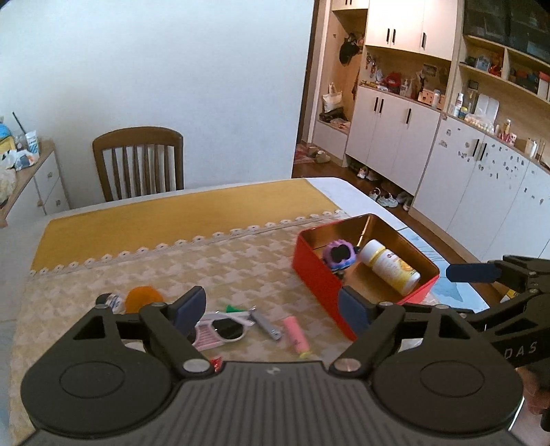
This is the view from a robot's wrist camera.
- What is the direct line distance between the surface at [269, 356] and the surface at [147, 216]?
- About 37.0 centimetres
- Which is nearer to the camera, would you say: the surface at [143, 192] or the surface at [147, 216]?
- The surface at [147, 216]
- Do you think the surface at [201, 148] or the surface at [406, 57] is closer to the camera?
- The surface at [201, 148]
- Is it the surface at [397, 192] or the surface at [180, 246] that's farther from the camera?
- The surface at [397, 192]
